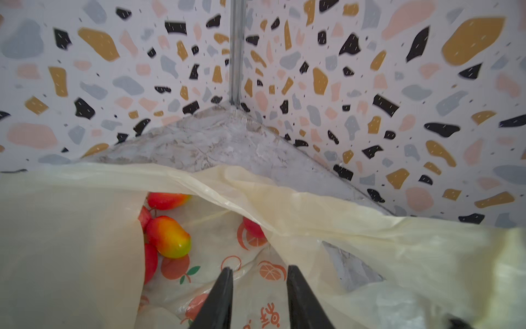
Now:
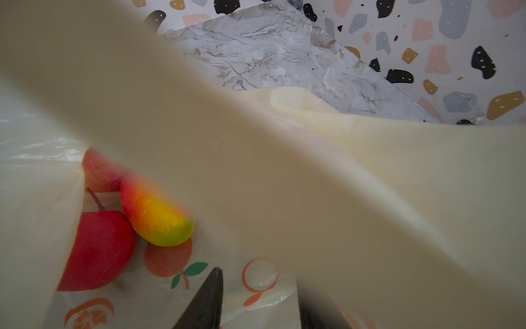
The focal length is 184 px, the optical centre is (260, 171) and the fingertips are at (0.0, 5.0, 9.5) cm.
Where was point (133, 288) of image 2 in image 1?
[156, 288]
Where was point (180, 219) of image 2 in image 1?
[184, 240]
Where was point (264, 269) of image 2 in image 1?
[233, 262]
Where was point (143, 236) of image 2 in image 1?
[163, 254]
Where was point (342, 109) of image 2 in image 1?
[268, 167]
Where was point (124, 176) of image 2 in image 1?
[149, 221]
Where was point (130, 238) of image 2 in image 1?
[155, 258]
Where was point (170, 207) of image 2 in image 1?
[180, 233]
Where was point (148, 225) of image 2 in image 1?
[168, 245]
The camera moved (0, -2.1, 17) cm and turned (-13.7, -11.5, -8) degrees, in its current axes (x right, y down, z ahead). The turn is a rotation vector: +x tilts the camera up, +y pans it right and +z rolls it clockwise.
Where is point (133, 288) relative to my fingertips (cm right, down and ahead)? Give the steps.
In image 1: (156, 288)
Lens distortion: small
With the camera's turn undone = (156, 288) rotated by (13.7, 11.5, 8) degrees = (198, 217)
Shift in y = 217 − 288 = -71 px
Pixels from centre = 217 − 171 = 46 px
Depth = (focal length × move down − pixels from centre × move ahead) ÷ shift = (184 × (-2.1) − 46 × 17) ÷ (-71) = (-386.4 − 782) ÷ (-71) = -1168.4 ÷ (-71) = 16.5 cm
Right of the camera ≈ -11.4 cm
Down from the camera ≈ 9.8 cm
Offset = (right, down, depth) − fingertips = (-11.4, 9.8, 16.5) − (0.0, 5.0, 9.5) = (-11.4, 4.8, 7.0) cm
Would closing now pinch that exact spot? no
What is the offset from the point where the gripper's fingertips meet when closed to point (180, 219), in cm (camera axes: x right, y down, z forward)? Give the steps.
In image 1: (184, 240)
Lens distortion: small
With the camera's turn undone = (184, 240) rotated by (13.7, 11.5, 8) degrees = (222, 183)
Shift in x = 222 − 180 = 42 px
Pixels from centre = 222 − 260 = -38 px
Depth = (focal length × move right − pixels from centre × move ahead) ÷ shift = (184 × 0 − (-38) × 17) ÷ 42 = (0 − (-646)) ÷ 42 = 646 ÷ 42 = 15.4 cm
Right of the camera ≈ -6.7 cm
Down from the camera ≈ 3.8 cm
Offset = (right, down, depth) − fingertips = (-6.7, 3.8, 15.4) − (0.0, 5.0, 9.5) = (-6.7, -1.2, 5.9) cm
Would closing now pinch that exact spot? no
